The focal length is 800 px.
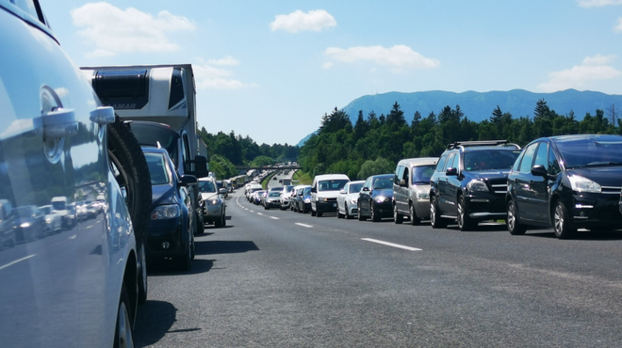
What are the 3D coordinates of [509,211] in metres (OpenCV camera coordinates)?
(3.64, 0.68, 14.66)

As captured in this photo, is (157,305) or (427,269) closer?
(157,305)

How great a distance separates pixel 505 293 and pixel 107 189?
14.7 feet

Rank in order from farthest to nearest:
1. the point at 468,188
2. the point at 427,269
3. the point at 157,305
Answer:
the point at 468,188 → the point at 427,269 → the point at 157,305

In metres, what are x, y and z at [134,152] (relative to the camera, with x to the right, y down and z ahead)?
(-1.15, -0.14, 5.23)

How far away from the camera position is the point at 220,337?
18.0 feet

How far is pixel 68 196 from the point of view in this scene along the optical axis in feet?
8.23

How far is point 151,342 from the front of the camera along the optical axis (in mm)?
5426

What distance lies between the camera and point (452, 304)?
6469 millimetres

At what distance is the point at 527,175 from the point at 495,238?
4.00 feet

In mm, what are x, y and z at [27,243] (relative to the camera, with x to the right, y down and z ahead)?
(-708, 173, 1999)

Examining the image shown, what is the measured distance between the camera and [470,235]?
48.6 feet

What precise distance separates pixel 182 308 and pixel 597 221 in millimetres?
7324

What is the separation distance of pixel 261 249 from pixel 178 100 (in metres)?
4.42

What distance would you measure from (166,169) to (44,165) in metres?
8.91

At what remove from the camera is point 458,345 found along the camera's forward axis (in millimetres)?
4914

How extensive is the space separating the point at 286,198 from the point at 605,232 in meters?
40.8

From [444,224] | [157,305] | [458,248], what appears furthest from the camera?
[444,224]

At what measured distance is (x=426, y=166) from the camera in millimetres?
21391

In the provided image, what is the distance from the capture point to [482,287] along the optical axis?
7.41 metres

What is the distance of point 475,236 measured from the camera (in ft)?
47.5

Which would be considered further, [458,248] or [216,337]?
[458,248]
